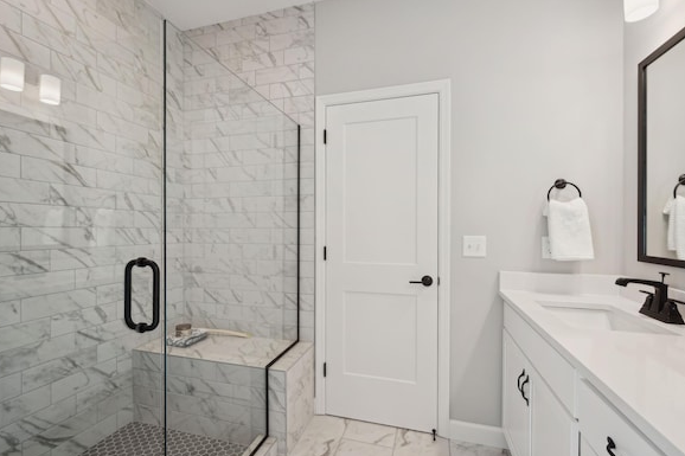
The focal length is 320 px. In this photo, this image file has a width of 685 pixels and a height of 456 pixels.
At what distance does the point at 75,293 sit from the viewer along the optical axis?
1.19m

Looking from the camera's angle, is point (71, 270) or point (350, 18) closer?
point (71, 270)

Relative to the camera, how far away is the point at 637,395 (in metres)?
0.68

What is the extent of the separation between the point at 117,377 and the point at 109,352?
11 centimetres

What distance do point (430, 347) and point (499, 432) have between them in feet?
1.94

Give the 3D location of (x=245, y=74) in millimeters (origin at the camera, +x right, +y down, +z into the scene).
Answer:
(-706, -1127, 2348)

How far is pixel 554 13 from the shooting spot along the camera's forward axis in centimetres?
179

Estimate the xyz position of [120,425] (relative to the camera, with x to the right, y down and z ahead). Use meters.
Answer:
(-0.91, 0.82, 1.31)

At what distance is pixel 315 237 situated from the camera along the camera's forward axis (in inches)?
85.7

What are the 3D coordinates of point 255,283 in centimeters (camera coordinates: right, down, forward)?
(-54, 34, 196)

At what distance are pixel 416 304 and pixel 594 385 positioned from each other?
1.18 meters

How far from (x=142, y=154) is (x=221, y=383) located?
1196mm

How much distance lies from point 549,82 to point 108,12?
245 cm

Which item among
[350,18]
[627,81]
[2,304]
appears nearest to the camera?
[2,304]

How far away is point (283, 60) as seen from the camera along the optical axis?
2262mm

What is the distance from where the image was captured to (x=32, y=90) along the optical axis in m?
1.03

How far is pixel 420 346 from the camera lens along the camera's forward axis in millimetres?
1967

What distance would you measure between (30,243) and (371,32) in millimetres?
2072

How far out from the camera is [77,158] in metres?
1.21

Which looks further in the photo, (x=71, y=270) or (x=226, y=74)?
(x=226, y=74)

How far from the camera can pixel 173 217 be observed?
4.58ft

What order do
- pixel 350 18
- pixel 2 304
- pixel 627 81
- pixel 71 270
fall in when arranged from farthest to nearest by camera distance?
pixel 350 18 > pixel 627 81 > pixel 71 270 > pixel 2 304

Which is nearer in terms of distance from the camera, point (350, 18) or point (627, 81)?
point (627, 81)
